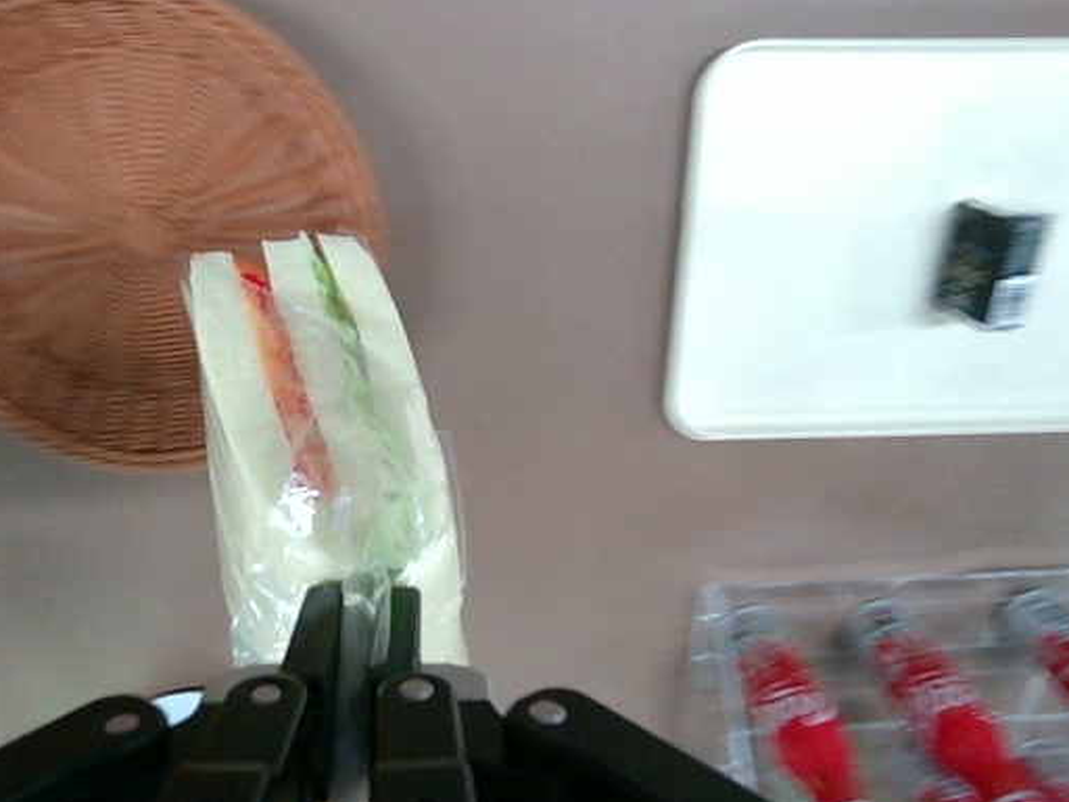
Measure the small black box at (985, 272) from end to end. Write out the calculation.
Actual size ~ 7.1 cm
Edge pixels: (972, 322), (1002, 212)
Size in pixels = sqrt((1002 - 972)**2 + (322 - 212)**2) = 114 px
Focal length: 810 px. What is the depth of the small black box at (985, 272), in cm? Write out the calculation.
Depth = focal length * actual size / size in pixels = 810 * 7.1 / 114 = 50.4 cm
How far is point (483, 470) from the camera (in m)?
0.59
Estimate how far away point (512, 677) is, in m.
0.67
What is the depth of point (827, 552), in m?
0.63
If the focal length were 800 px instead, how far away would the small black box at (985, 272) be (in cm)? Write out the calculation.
Depth = focal length * actual size / size in pixels = 800 * 7.1 / 114 = 49.8 cm
